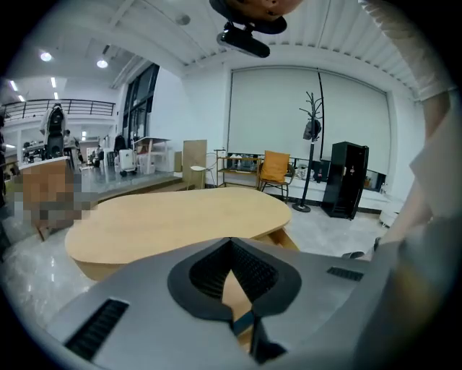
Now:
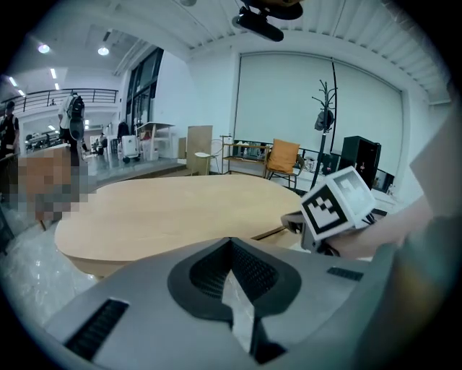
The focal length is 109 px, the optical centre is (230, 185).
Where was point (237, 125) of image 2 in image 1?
[230, 138]
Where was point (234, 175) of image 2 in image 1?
[228, 188]
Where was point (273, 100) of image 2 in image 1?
[263, 113]
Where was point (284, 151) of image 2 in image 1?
[275, 161]
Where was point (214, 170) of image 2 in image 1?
[210, 182]
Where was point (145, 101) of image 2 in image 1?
[142, 115]
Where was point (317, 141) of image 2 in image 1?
[307, 149]
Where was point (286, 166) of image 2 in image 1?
[278, 176]
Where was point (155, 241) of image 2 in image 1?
[161, 245]
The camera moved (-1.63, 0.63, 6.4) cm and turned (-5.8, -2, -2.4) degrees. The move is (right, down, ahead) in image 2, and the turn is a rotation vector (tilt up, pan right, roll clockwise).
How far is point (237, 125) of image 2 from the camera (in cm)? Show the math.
Same point in image 1: (230, 138)
Lens distortion: small
Corrected for the turn = (230, 138) rotated by (5.8, 2, 2.4) degrees = (236, 124)
Parallax in x = 236 − 237 = -1 px, too small to triangulate
Depth by eye ≈ 192.3 cm
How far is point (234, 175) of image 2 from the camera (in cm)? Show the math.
Same point in image 1: (228, 188)
Lens distortion: small
Corrected for the turn = (228, 188) rotated by (5.8, 2, 2.4) degrees = (232, 177)
Parallax in x = 232 − 234 = -2 px, too small to triangulate
Depth by eye ≈ 71.6 cm
